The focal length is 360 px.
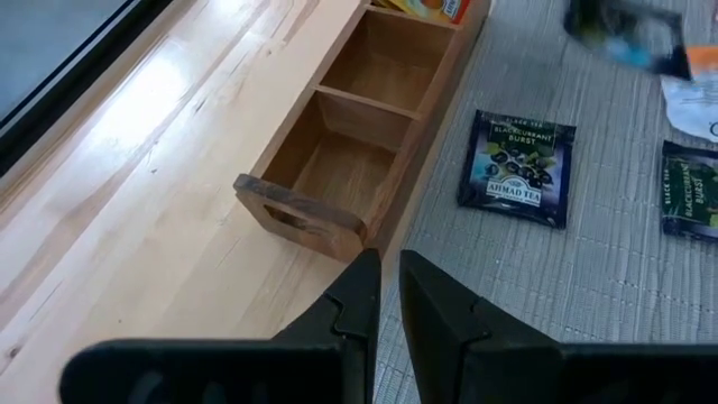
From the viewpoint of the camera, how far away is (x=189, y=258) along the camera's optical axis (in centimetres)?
23.6

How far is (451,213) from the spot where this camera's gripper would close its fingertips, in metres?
0.13

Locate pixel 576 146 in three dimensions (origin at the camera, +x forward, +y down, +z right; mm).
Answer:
(247, -40, 147)

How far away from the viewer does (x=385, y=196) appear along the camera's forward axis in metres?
0.19

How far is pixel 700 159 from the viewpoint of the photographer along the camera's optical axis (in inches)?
9.19

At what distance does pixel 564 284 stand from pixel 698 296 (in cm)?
7.0

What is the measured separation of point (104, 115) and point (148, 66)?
0.06 metres

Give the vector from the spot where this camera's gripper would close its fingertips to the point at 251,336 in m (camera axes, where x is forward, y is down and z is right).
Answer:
(0.101, 0.057, -0.074)

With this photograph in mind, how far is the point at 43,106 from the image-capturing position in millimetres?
291

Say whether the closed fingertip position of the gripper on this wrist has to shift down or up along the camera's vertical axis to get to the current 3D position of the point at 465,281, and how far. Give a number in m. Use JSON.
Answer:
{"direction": "down", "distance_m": 0.025}

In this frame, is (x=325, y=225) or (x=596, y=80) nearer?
(x=325, y=225)

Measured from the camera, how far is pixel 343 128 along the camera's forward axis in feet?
0.85

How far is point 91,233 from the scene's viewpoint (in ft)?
0.82

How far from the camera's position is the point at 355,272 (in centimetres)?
8.8

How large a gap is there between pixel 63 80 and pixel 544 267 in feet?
1.28

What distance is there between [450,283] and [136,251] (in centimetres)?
23.4

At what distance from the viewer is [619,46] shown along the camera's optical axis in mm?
285

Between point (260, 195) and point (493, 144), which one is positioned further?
point (493, 144)

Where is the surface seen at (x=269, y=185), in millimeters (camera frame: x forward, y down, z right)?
(187, -10, -47)

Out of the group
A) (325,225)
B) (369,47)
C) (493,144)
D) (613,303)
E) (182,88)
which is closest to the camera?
(325,225)

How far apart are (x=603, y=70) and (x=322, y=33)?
230 mm

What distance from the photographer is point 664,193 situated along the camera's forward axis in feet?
0.74

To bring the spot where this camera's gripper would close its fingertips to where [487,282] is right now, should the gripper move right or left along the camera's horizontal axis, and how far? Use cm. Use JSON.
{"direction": "right", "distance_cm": 6.4}

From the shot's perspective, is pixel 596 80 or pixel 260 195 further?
pixel 596 80

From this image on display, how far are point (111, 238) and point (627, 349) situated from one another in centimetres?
29.0

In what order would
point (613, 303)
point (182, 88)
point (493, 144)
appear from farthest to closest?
point (182, 88) > point (493, 144) > point (613, 303)

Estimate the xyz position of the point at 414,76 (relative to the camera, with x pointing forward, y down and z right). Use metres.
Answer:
(0.280, -0.099, 0.041)
